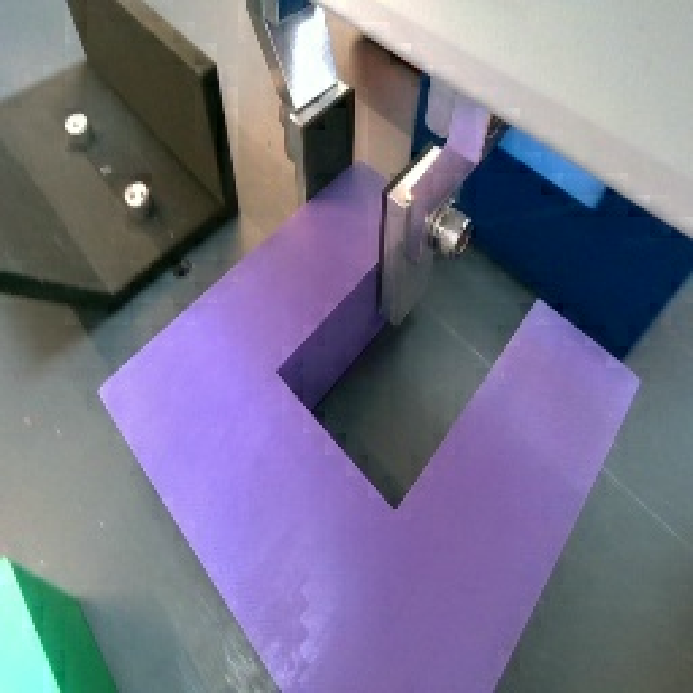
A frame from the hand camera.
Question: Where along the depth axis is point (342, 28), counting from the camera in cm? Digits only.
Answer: 25.0

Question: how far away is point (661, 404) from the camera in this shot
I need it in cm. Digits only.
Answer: 14.3

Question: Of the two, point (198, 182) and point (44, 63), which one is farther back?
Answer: point (44, 63)

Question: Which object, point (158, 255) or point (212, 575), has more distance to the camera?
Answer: point (158, 255)

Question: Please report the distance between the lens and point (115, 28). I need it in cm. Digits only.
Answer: 17.0

